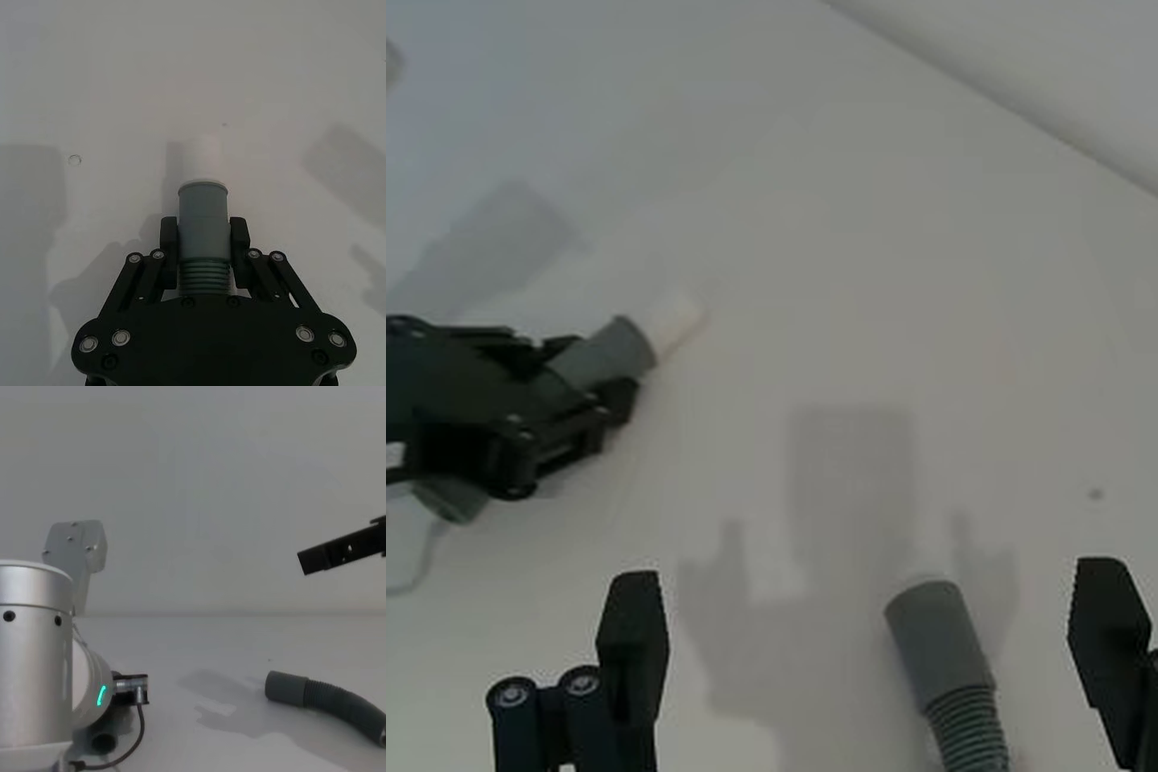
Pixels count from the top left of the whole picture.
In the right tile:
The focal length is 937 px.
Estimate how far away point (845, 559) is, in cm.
35.9
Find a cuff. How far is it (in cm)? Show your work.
Pixel: (926, 630)
Edges: (901, 656), (973, 631)
Apparent span = sqrt((973 - 901)**2 + (656 - 631)**2) = 76 px
Real span ~ 2.7 cm
Depth = focal length * real span / apparent span = 937 * 2.7 / 76 = 33.3 cm
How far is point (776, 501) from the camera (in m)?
0.370
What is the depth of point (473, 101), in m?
0.491
